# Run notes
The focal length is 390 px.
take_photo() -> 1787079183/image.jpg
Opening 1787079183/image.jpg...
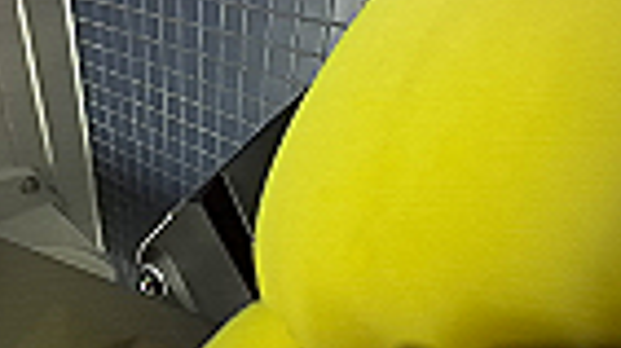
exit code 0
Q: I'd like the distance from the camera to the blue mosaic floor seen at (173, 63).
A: 78.3 cm
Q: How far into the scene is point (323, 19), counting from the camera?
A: 59.3 cm
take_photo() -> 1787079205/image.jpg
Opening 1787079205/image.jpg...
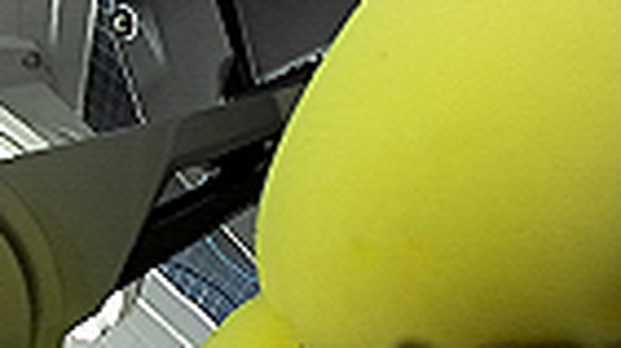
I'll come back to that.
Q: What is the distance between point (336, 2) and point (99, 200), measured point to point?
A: 38.8 cm
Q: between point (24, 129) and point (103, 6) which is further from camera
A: point (103, 6)
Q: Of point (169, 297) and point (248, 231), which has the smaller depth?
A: point (248, 231)
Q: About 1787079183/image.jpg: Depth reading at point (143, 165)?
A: 96.6 cm
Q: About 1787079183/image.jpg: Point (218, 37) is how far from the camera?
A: 70.4 cm
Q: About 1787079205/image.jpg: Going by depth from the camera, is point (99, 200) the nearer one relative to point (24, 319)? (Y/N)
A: N
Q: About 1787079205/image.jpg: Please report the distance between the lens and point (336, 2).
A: 46.1 cm
